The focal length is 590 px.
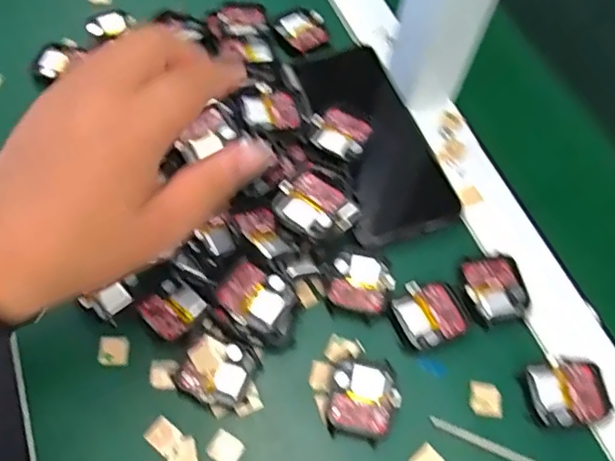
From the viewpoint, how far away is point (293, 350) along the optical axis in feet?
1.185

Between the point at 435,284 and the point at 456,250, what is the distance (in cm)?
2.9

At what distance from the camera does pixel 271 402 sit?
34.5 centimetres

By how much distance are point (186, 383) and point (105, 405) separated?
0.162ft

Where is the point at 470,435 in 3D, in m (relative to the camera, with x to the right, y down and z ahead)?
(0.091, 0.115, 0.339)

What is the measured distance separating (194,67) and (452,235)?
0.666 ft

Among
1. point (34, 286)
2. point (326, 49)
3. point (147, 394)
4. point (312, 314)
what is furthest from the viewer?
point (326, 49)

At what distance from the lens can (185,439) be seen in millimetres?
329

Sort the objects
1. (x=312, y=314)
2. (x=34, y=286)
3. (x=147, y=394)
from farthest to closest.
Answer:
(x=312, y=314), (x=147, y=394), (x=34, y=286)

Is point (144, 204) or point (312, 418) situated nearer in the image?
point (144, 204)

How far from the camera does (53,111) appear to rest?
0.265m

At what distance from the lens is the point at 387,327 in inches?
14.44

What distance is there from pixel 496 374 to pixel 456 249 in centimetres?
8.1

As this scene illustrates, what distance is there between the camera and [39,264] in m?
0.259

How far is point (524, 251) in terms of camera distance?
39.3cm

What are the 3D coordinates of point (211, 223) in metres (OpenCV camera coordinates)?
(-0.059, -0.004, 0.363)

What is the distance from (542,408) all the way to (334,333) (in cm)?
12.4

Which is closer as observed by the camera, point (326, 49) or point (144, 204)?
point (144, 204)

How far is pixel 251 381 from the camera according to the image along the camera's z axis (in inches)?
13.45

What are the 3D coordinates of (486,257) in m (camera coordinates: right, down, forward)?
(0.115, 0.017, 0.389)

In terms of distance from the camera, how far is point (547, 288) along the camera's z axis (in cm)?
38.3

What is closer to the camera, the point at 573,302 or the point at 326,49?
the point at 573,302

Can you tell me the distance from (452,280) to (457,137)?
0.119m
